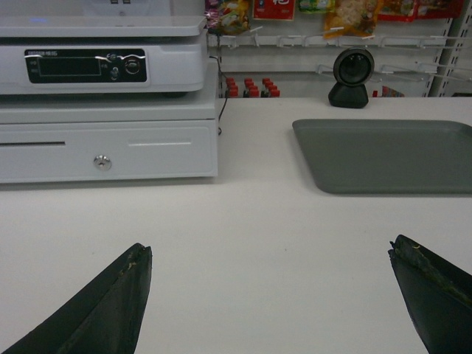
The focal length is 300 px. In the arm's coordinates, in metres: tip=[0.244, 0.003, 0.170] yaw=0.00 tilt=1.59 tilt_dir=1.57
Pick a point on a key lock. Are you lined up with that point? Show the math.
Key lock: at (102, 162)
Going straight down, the gripper lands: below the image
Offset right in the image ~ -0.189 m
Offset up in the image ~ 0.282 m
Image right, in the arm's axes = (cos(yaw), sin(yaw)) = (cos(0.00), sin(0.00)) = (1.000, 0.000)
Image up, in the arm's axes = (-sin(yaw), cos(yaw)) = (0.000, 1.000)
Move = offset right * image right + offset up * image up = -0.189 * (1.000, 0.000) + 0.282 * (0.000, 1.000) = (-0.189, 0.282) m
Target = tip + move = (0.244, 0.003) + (-0.189, 0.282) = (0.055, 0.285) m
Distance to move = sqrt((-0.189)**2 + 0.282**2) = 0.339 m
Lined up (within 0.02 m)? 0.339 >= 0.02, so no
